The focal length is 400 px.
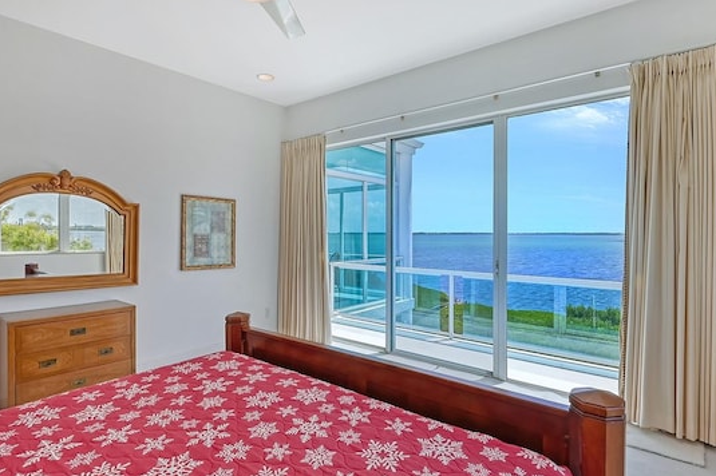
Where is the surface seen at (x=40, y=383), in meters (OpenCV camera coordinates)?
(-2.10, 0.96, 2.58)

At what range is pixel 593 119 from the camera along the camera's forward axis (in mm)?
3059

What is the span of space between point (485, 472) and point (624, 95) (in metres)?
2.73

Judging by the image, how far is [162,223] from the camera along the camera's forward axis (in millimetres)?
3625

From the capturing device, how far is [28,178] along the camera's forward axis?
110 inches

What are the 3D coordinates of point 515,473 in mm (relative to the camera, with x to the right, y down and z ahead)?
(445, 670, 1175)

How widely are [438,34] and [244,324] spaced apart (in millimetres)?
2483

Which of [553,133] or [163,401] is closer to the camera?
[163,401]

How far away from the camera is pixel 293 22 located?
2.13 m

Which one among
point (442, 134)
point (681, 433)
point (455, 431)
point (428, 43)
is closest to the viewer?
point (455, 431)

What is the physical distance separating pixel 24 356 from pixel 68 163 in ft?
4.73

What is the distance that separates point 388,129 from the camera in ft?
12.9

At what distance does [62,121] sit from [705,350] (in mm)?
4582

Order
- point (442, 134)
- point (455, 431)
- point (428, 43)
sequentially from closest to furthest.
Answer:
point (455, 431) → point (428, 43) → point (442, 134)

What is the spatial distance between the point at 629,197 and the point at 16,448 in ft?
11.0

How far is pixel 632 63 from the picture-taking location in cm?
265

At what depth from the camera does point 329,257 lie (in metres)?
4.62

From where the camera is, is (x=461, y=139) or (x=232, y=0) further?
(x=461, y=139)

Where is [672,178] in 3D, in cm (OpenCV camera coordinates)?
(191, -36, 253)

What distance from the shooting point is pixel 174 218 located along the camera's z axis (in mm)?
3715

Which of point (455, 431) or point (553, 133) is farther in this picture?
point (553, 133)

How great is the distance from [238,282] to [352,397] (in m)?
2.86

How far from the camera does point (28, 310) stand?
2.82 meters
